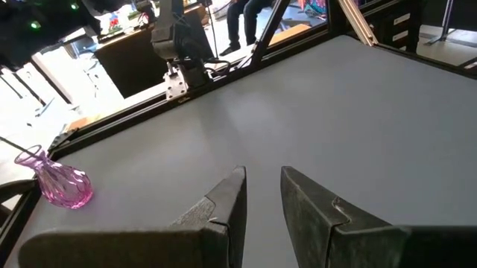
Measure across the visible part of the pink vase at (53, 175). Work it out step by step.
True span ≈ 4.9 cm
Endpoints: (43, 194), (61, 164)
Span in the image = √((61 - 43)² + (194 - 164)²) = 35 px
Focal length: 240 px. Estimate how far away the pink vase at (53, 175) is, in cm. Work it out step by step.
Depth = focal length × true span / span in the image = 240 × 4.9 / 35 = 33.6 cm
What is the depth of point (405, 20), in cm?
60.9
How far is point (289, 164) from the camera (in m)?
0.325
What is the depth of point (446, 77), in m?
0.359
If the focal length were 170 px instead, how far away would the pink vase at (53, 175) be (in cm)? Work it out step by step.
Depth = focal length × true span / span in the image = 170 × 4.9 / 35 = 23.8 cm
